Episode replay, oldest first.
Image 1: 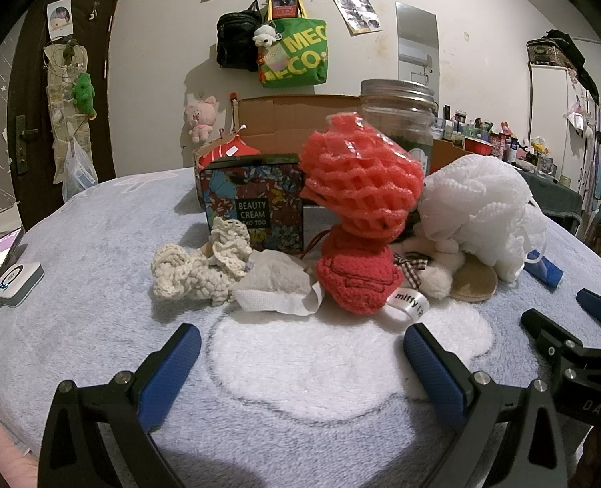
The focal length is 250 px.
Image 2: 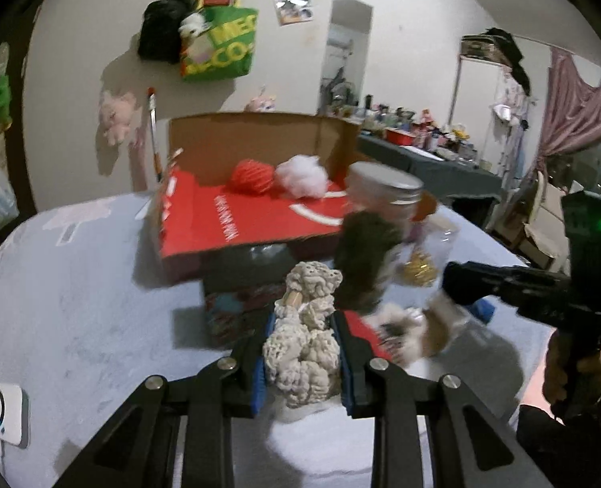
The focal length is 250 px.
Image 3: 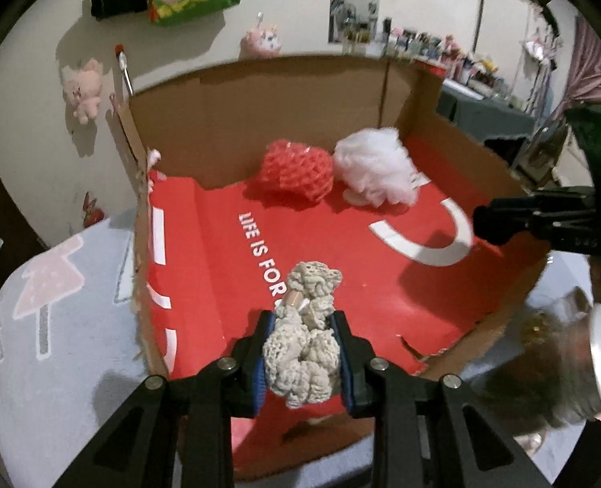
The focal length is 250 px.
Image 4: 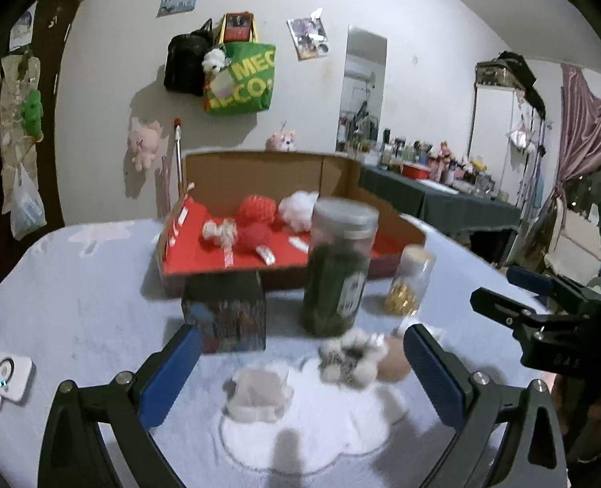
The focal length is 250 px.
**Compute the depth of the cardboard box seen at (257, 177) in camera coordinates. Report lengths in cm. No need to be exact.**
Approximately 48 cm.

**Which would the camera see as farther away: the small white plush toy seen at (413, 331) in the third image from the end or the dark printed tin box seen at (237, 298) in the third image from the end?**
The small white plush toy.

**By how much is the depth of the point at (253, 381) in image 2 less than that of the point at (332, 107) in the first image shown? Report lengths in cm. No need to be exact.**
35 cm.

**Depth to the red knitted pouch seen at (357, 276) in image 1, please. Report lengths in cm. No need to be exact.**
Approximately 11 cm.

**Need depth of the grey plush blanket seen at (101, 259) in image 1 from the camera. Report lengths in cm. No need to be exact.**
Approximately 17 cm.

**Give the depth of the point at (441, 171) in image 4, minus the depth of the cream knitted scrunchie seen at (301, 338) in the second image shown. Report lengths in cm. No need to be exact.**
121 cm.

